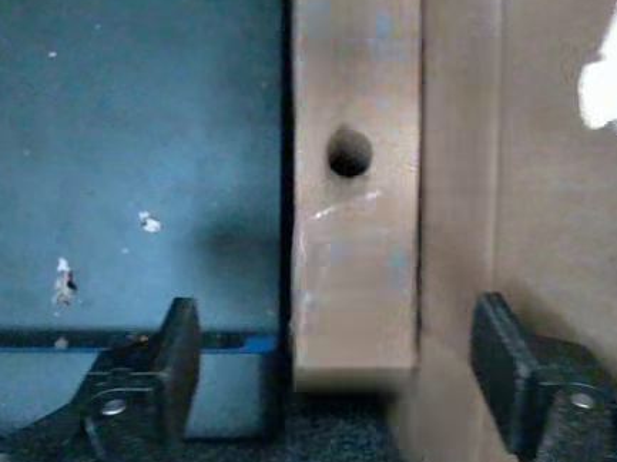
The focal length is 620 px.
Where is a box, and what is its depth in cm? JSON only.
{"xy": [352, 253], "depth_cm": 24.0}
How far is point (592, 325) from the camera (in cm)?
13.8
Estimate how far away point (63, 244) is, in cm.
28.1
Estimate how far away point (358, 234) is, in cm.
23.9
